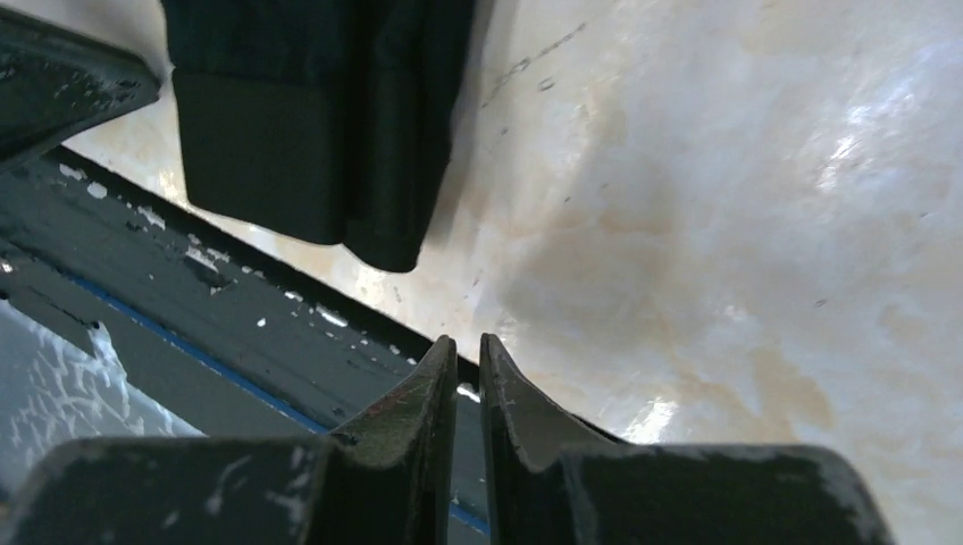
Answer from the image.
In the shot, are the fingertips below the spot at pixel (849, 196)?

yes

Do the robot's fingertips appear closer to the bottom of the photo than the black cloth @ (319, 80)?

yes

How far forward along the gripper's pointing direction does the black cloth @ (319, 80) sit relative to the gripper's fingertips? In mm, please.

24 mm

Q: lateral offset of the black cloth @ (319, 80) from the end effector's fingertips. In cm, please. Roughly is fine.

3 cm left

